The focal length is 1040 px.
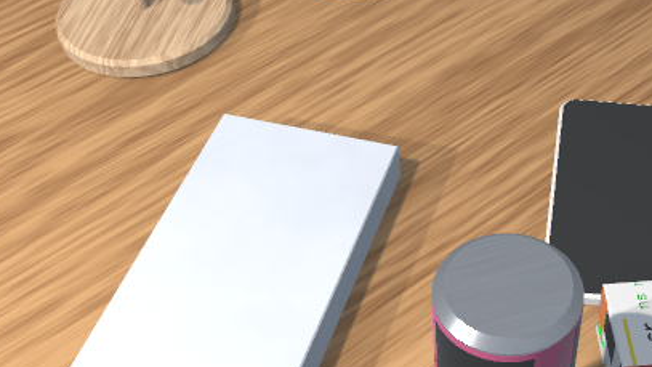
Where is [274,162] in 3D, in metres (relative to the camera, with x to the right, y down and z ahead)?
(-0.027, -0.011, 0.561)

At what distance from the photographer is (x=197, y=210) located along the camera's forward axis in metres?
0.542

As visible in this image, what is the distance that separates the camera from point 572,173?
555 mm

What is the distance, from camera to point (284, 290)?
50.0 centimetres

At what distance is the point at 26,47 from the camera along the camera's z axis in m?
0.688

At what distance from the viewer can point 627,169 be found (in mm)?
553

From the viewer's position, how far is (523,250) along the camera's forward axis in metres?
0.361

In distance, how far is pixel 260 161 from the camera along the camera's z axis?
0.563 m

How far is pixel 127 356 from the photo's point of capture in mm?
484

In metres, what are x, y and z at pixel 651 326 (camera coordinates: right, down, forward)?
(0.144, 0.063, 0.448)

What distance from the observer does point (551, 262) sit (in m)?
0.357
